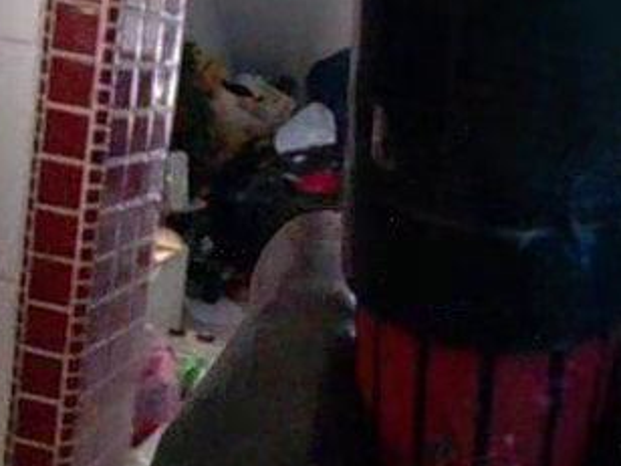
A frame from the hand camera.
what is distance of the surface at (418, 275) to the camera
[a] 2.3 inches
[b] 1.3 inches
a
Is the separation between the surface at (63, 1) and the camera under 20 inches?
[a] No
[b] Yes
a
Looking at this photo, is the surface at (446, 428) or the surface at (61, 460) farther from where the picture was taken?
[a] the surface at (446, 428)
[b] the surface at (61, 460)
b
For this image, is the surface at (357, 350) less than 6.2 inches away from the camera?
[a] No
[b] Yes
b
